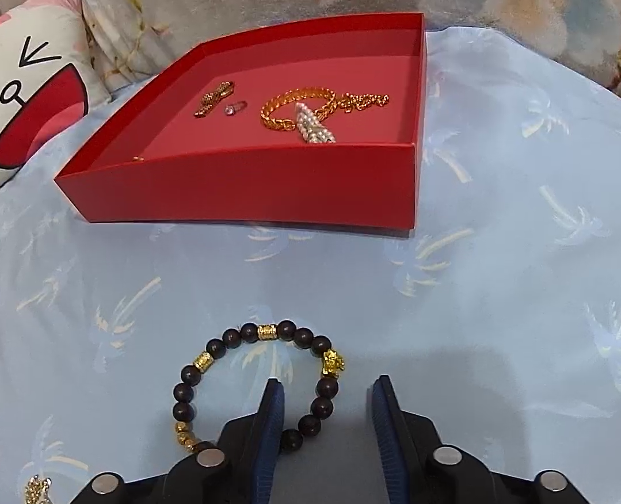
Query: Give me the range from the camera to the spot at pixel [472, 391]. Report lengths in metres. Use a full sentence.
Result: The z-distance from the camera to the spot at pixel [472, 391] is 0.114 metres.
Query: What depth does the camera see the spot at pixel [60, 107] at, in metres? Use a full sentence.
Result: The spot at pixel [60, 107] lies at roughly 0.404 metres from the camera.
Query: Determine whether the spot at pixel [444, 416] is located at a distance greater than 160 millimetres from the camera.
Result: No
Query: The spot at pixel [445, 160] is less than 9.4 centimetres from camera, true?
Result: No
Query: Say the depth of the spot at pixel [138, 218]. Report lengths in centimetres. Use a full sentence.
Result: The estimated depth of the spot at pixel [138, 218] from the camera is 21.7 centimetres.
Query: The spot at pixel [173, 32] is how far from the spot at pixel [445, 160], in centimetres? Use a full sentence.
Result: The distance from the spot at pixel [445, 160] to the spot at pixel [173, 32] is 41.9 centimetres.
